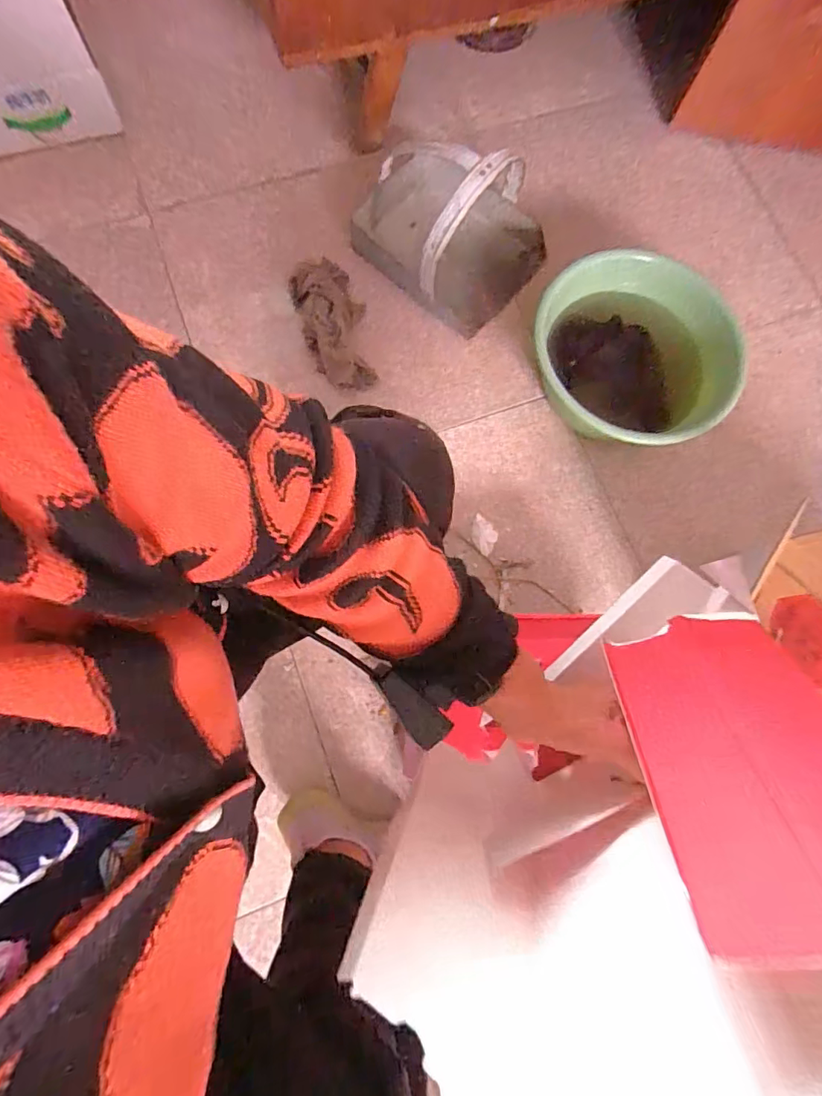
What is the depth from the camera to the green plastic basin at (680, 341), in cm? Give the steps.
Edges: (532, 344), (746, 344)
Actual span across the view ≈ 36.3 cm
Span in pixels = 746 - 532 = 214 px
Focal length ≈ 510 px
Depth = focal length * actual span / span in pixels = 510 * 36.3 / 214 = 86.5 cm
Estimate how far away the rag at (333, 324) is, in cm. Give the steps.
Edges: (313, 259), (356, 390)
Actual span across the view ≈ 23.9 cm
Span in pixels = sqrt((356 - 313)^2 + (390 - 259)^2) = 138 px
Depth = focal length * actual span / span in pixels = 510 * 23.9 / 138 = 88.3 cm
